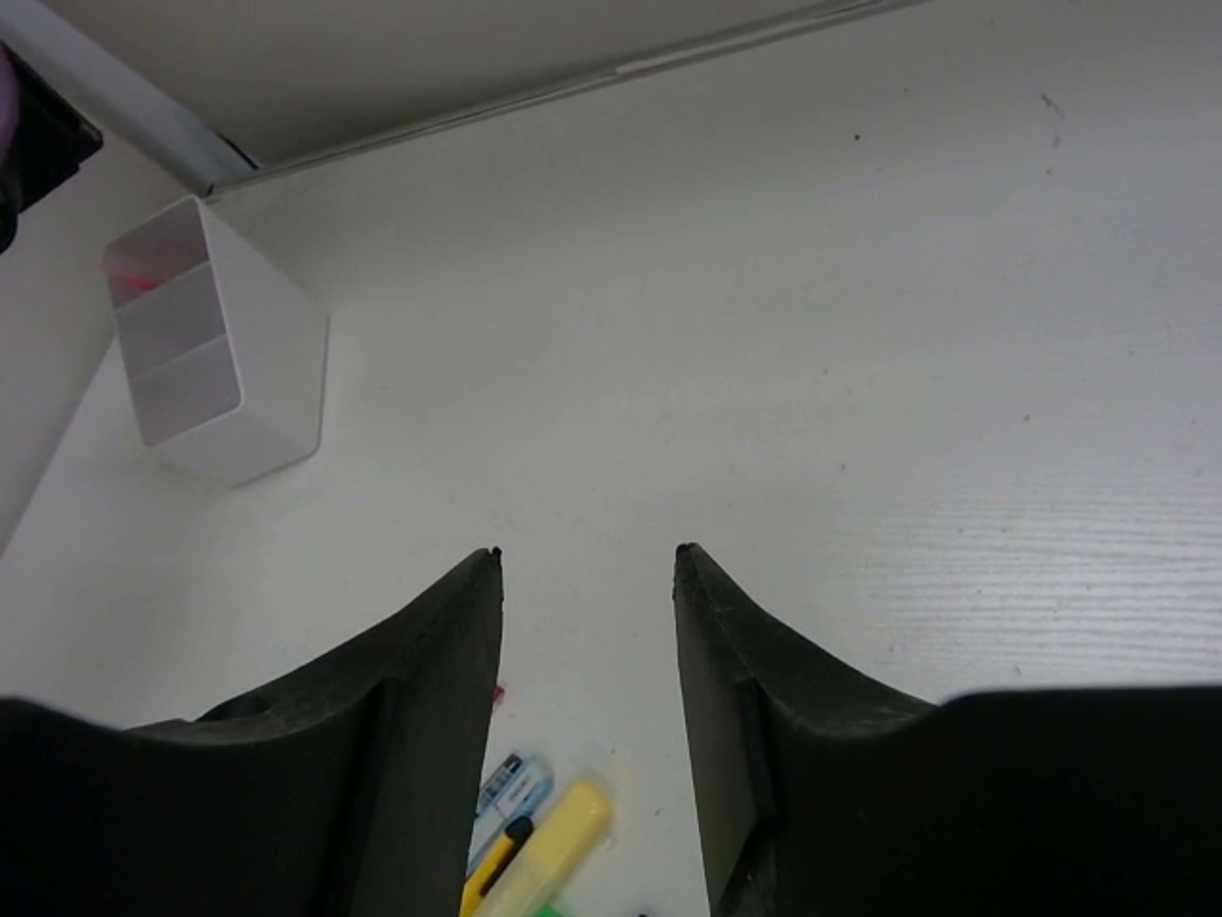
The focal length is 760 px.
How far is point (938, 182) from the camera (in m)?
0.436
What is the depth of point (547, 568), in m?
0.429
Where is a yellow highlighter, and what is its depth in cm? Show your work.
Position in the image: (579, 820)
Endpoints: (528, 842), (569, 874)
Apparent size = √((569 − 528)² + (874 − 842)²) = 52 px
Actual size ≈ 2.3 cm
Depth = focal length × actual size / apparent size = 760 × 2.3 / 52 = 33.6 cm
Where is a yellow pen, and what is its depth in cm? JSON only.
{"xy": [520, 830], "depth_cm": 36.3}
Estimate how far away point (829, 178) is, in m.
0.471
